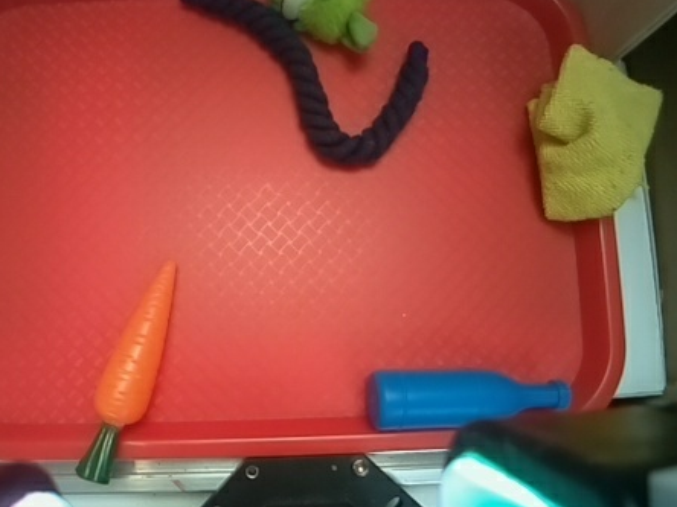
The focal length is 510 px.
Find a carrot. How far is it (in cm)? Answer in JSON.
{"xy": [137, 352], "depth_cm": 26.9}
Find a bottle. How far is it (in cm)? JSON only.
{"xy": [450, 398], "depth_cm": 25.7}
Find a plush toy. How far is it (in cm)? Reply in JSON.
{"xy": [324, 2], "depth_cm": 27.8}
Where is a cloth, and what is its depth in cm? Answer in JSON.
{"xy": [593, 134], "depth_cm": 25.0}
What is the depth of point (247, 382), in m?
0.283
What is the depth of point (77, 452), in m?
0.270
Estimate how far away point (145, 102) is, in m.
0.296
